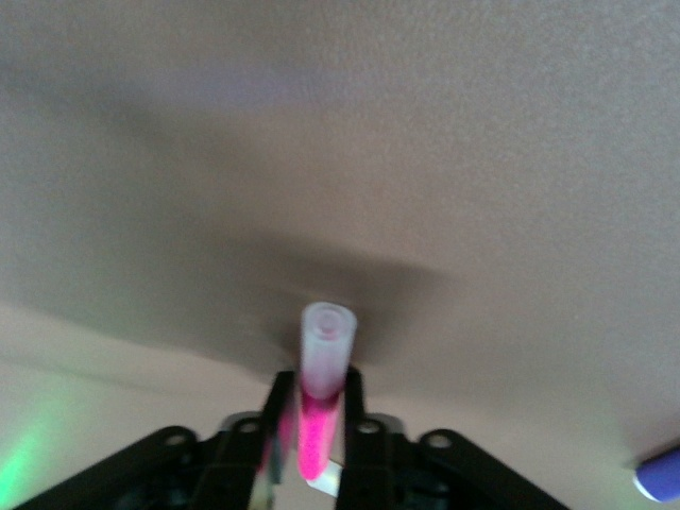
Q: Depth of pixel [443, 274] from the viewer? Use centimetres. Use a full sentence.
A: The camera sees pixel [443, 274] at a depth of 10.9 centimetres.
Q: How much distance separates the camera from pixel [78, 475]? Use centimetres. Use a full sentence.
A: Relative to the camera, pixel [78, 475] sits at a depth of 9.7 centimetres.
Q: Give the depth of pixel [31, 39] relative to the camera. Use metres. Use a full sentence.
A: Looking through the camera, pixel [31, 39] is about 0.075 metres away.
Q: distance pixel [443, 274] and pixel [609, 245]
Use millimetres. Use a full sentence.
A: Pixel [443, 274] and pixel [609, 245] sit about 39 millimetres from each other.
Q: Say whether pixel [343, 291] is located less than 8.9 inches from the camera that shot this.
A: Yes
